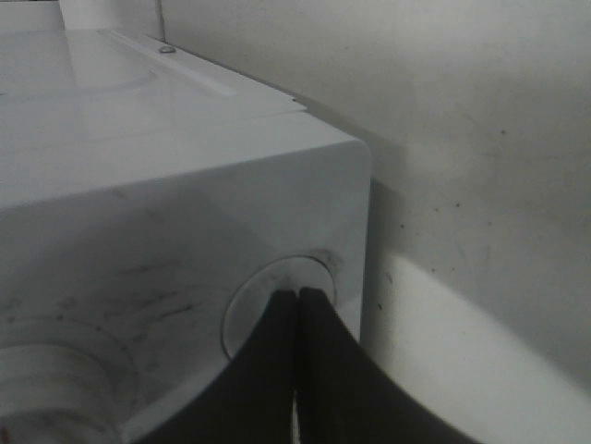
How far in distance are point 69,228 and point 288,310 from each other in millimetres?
48

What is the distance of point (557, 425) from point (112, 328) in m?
0.11

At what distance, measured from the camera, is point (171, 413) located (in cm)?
11.8

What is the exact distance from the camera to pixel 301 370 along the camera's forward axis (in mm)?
100

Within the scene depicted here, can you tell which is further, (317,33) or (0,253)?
(317,33)

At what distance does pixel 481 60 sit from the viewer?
110 millimetres

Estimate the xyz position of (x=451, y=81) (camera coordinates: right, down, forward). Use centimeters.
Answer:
(4.0, -3.1, 11.9)

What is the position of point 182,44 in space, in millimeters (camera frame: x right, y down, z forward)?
(-72, -102, 296)

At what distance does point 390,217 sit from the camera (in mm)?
151

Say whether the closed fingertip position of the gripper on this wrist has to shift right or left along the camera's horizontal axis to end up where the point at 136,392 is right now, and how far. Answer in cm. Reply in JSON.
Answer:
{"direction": "left", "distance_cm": 3.8}

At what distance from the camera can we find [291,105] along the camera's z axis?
149 millimetres

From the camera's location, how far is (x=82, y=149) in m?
0.11

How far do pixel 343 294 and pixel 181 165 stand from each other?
0.209ft

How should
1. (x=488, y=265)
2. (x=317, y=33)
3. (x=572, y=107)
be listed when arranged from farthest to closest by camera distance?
(x=317, y=33)
(x=488, y=265)
(x=572, y=107)

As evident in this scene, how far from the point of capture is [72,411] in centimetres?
8.4

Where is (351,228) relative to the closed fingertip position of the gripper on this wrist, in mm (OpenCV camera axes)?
(15, -25, 8)

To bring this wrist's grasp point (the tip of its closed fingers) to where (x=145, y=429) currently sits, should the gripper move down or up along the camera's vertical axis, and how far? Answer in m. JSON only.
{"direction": "down", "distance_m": 0.024}

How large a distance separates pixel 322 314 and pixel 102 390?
0.05 m

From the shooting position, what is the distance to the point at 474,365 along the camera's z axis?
0.13 meters

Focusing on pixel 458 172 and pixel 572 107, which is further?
pixel 458 172

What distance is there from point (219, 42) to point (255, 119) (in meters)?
0.13

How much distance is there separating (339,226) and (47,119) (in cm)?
8.4

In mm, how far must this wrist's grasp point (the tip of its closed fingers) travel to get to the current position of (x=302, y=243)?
21

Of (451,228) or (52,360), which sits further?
(451,228)

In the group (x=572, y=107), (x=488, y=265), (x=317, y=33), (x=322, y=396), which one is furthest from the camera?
(x=317, y=33)

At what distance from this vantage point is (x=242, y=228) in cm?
10.9

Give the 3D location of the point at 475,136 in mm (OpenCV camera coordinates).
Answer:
(45, -17, 115)
